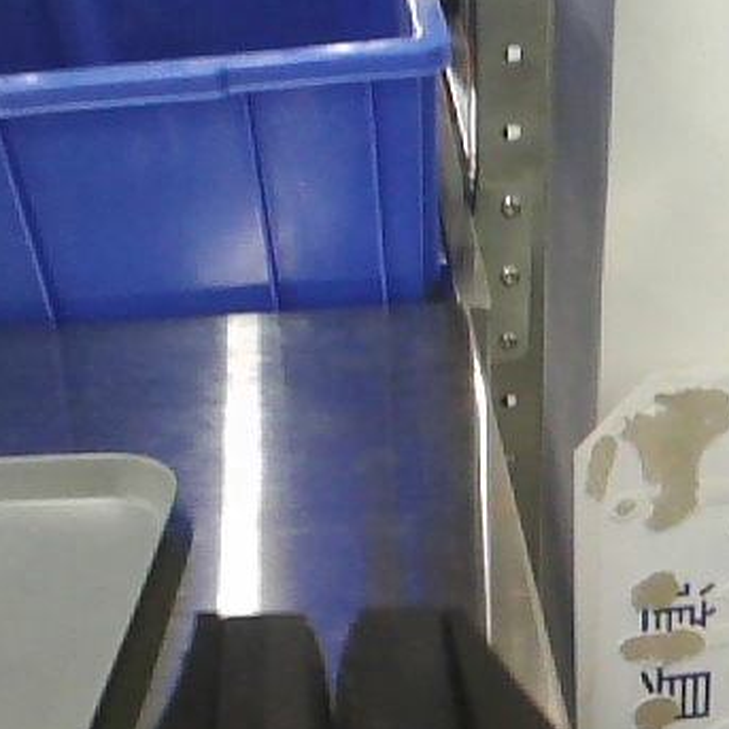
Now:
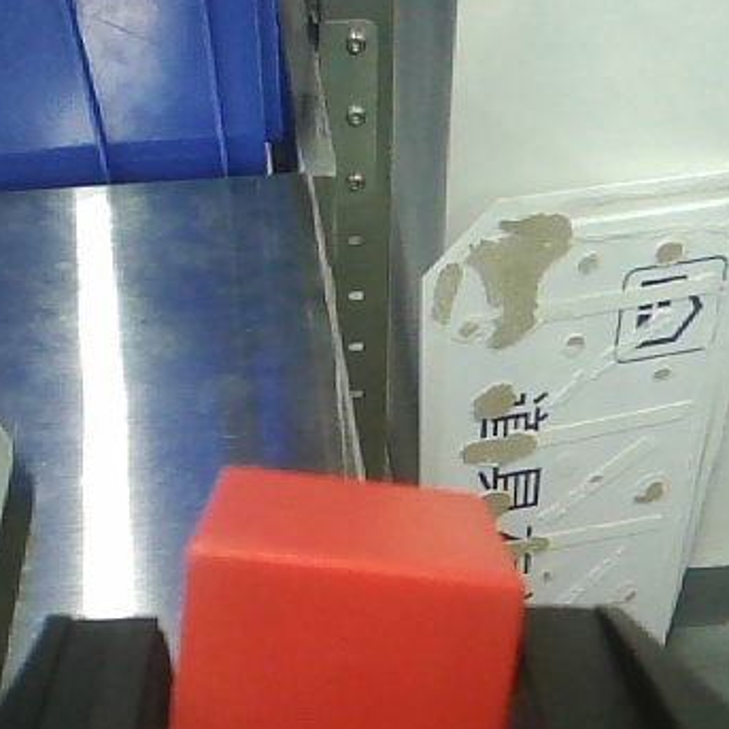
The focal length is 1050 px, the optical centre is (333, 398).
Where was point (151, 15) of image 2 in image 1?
[325, 153]
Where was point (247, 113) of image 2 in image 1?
[408, 250]
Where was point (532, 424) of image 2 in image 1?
[698, 618]
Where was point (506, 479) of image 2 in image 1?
[672, 682]
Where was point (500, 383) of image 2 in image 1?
[661, 570]
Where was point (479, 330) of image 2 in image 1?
[636, 509]
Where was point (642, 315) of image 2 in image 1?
out of view
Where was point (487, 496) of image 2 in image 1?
[651, 701]
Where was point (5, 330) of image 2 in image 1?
[173, 413]
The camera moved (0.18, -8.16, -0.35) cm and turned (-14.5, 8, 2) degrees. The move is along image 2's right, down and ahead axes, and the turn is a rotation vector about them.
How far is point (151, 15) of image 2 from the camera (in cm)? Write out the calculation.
In image 1: (325, 153)
Lens distortion: small
Corrected for the turn = (325, 153) rotated by (14.5, -8, -2) degrees = (154, -154)
Shift in y = -154 - 15 = -169 px
Pixels from centre = -154 - 398 = -552 px
Depth = (focal length · move down - pixels from centre · move ahead) / shift = (1050 · (-8.16) - (-552) · (-0.35)) / (-169) = (-8568 - 193.2) / (-169) = -8761.2 / (-169) = 51.8 cm
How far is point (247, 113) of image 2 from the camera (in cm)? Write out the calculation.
In image 1: (408, 250)
Lens distortion: small
Corrected for the turn = (408, 250) rotated by (14.5, -8, -2) degrees = (250, -38)
Shift in y = -38 - 113 = -151 px
Pixels from centre = -38 - 398 = -436 px
Depth = (focal length · move down - pixels from centre · move ahead) / shift = (1050 · (-8.16) - (-436) · (-0.35)) / (-151) = (-8568 - 152.6) / (-151) = -8720.6 / (-151) = 57.8 cm
